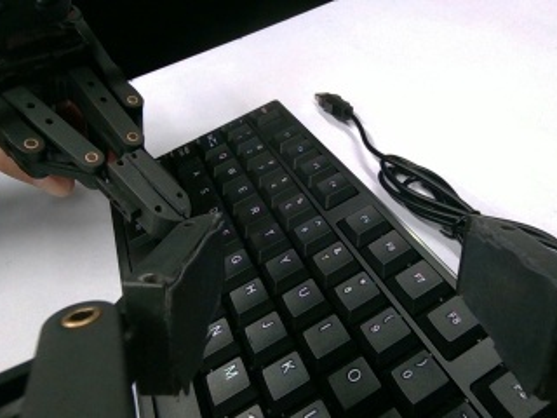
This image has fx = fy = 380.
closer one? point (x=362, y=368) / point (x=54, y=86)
point (x=362, y=368)
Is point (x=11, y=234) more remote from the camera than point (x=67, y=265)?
yep
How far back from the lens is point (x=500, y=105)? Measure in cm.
23.3 centimeters
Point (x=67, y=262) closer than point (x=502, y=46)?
yep
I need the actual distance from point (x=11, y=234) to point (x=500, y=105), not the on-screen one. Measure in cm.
33.5 centimeters
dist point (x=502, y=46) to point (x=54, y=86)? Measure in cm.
30.2 centimeters
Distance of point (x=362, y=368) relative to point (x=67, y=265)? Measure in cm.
18.7 centimeters
